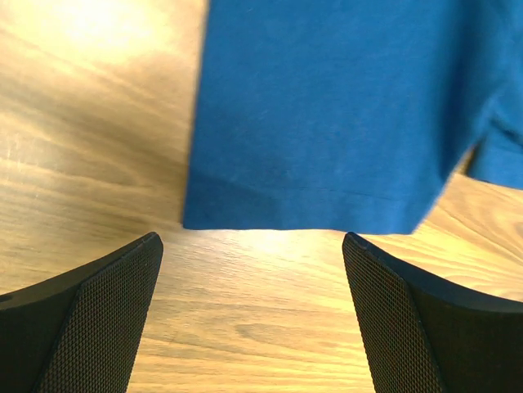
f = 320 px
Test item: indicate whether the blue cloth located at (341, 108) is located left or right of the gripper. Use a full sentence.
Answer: Relative to my fingers, the blue cloth is on my right.
